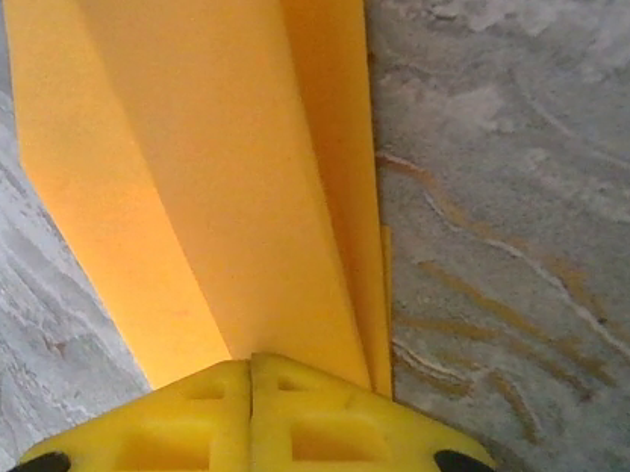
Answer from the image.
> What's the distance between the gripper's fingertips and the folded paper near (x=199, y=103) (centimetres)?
roughly 4.5 centimetres
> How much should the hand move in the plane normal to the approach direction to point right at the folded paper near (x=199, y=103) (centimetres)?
left: 0.8 centimetres / up: 4.2 centimetres
